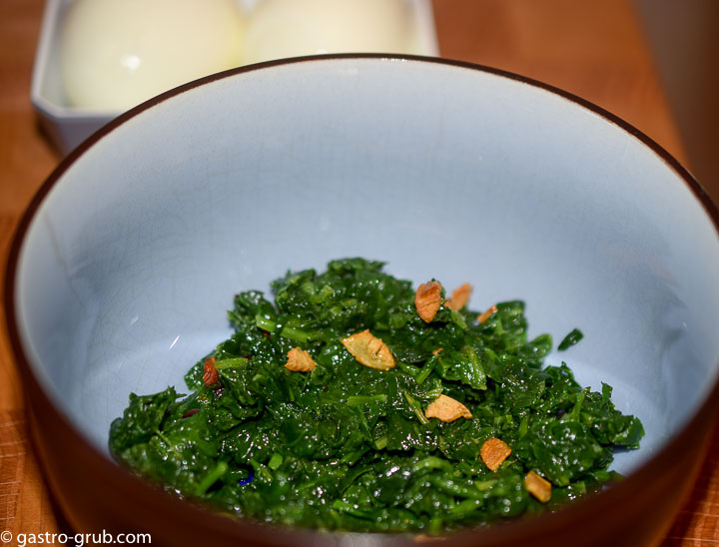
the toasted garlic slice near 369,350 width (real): 0.7 centimeters
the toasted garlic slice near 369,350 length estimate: 1.3 centimeters
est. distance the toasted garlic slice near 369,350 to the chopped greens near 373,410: 2.0 centimeters
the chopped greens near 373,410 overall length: 12.0 centimeters
